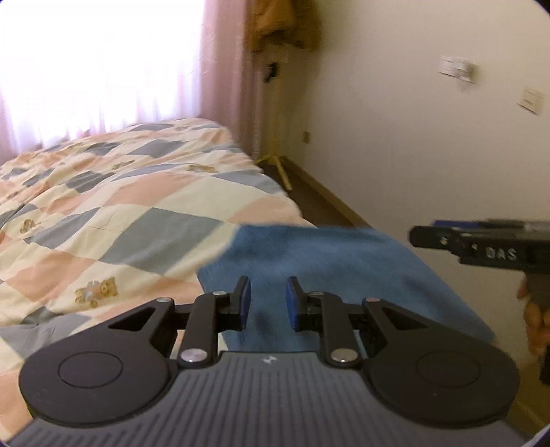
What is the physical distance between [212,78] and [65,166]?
1273mm

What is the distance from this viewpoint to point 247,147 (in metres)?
2.003

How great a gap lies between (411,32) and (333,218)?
1.251 meters

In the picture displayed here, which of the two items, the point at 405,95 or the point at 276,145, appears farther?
the point at 276,145

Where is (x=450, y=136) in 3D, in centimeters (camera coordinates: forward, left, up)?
(89.2, -80.1, 36.3)

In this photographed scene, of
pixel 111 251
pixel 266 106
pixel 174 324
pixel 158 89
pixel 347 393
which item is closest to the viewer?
pixel 347 393

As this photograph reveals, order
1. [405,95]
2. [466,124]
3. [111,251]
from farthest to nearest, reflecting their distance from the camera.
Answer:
[405,95]
[466,124]
[111,251]

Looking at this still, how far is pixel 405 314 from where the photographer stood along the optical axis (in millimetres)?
79

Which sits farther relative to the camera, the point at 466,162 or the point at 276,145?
the point at 276,145

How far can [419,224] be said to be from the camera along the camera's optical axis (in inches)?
45.38

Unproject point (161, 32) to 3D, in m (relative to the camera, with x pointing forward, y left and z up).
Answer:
(1.254, 0.716, 1.228)

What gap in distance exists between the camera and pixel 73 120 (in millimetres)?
1296

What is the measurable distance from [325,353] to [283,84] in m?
2.006

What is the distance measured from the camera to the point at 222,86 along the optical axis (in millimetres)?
1659

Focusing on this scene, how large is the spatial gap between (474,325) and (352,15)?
1.686 m

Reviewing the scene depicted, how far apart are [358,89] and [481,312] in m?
1.380

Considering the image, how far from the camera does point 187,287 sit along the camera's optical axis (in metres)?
0.368

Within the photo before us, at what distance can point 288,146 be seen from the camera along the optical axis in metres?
2.195

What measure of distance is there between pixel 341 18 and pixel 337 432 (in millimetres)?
1845

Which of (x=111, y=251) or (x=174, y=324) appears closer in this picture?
(x=174, y=324)

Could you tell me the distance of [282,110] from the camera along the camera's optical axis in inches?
76.66

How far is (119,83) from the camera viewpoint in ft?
4.340

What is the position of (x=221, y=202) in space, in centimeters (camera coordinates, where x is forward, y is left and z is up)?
(48.2, 9.1, 3.0)
